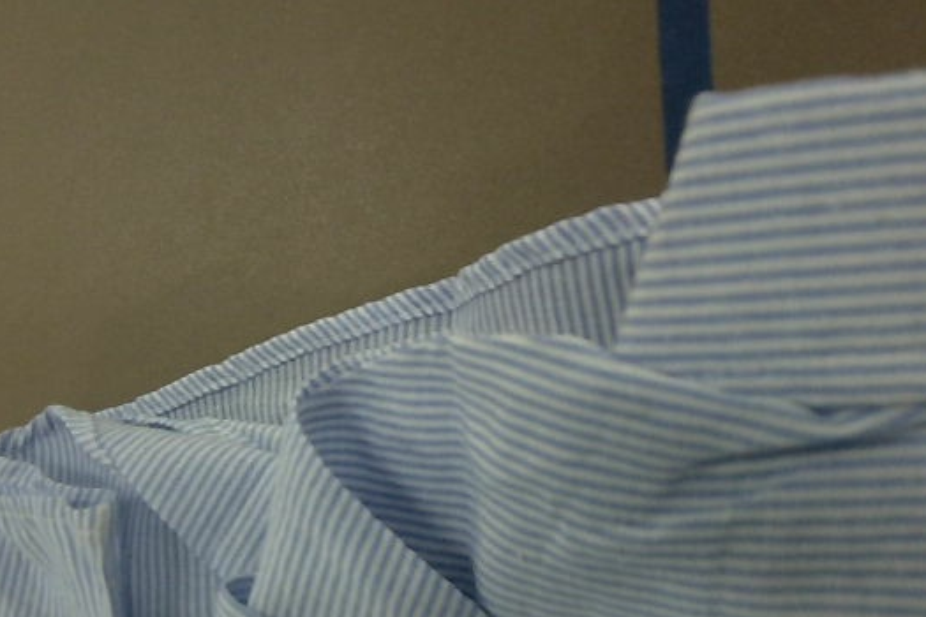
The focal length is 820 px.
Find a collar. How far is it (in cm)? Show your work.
Position in the image: (796, 272)
Opposite edges: (783, 87), (783, 395)
Size in pixels = 395 - 87 = 308 px
Real size ~ 3.9 cm
Distance = focal length * real size / size in pixels = 820 * 3.9 / 308 = 10.4 cm
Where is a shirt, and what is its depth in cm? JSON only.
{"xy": [568, 522], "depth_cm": 12.5}
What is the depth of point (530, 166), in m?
0.181
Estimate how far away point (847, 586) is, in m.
0.107
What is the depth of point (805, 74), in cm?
15.8
